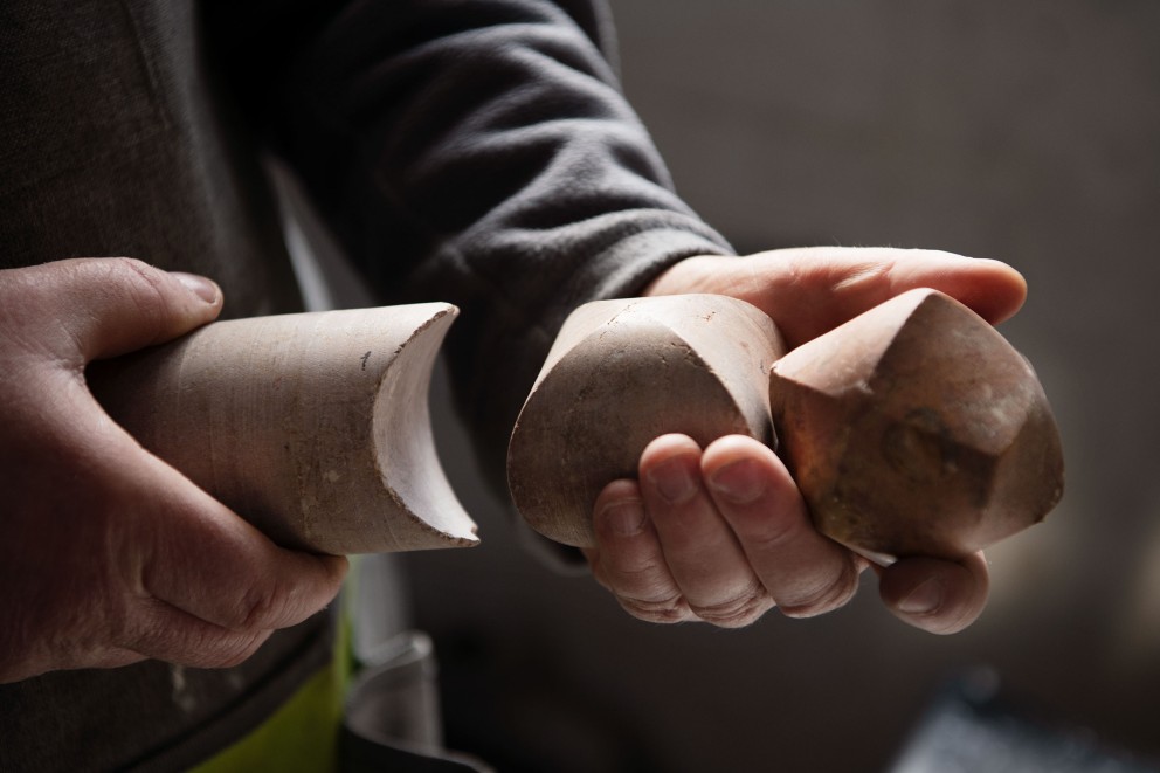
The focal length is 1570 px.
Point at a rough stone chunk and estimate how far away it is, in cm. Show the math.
Location: (916, 430)
Edge pixels: (773, 372), (1061, 491)
Apparent size = sqrt((1061 - 773)**2 + (491 - 372)**2) = 312 px
Actual size ~ 7.3 cm
Distance = focal length * actual size / apparent size = 1570 * 7.3 / 312 = 36.7 cm
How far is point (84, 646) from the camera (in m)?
0.354
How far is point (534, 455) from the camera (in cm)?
38.4
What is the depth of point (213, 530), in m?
0.358
